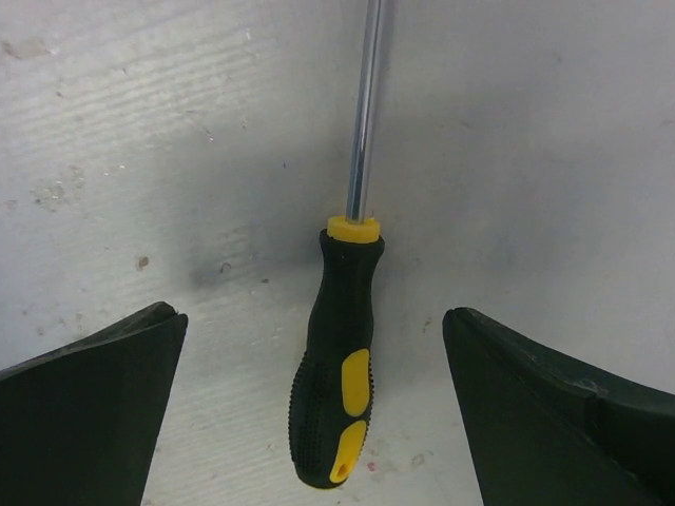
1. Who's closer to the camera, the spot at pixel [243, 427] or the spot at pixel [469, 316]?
the spot at pixel [469, 316]
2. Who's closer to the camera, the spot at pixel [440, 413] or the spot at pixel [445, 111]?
the spot at pixel [445, 111]
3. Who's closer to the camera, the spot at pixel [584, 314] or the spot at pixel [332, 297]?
the spot at pixel [332, 297]
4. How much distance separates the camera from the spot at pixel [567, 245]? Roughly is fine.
17 centimeters
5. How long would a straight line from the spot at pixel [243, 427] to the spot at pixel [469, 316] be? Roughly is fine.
11 centimeters
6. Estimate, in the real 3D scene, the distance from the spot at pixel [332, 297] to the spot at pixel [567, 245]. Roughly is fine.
9 centimeters
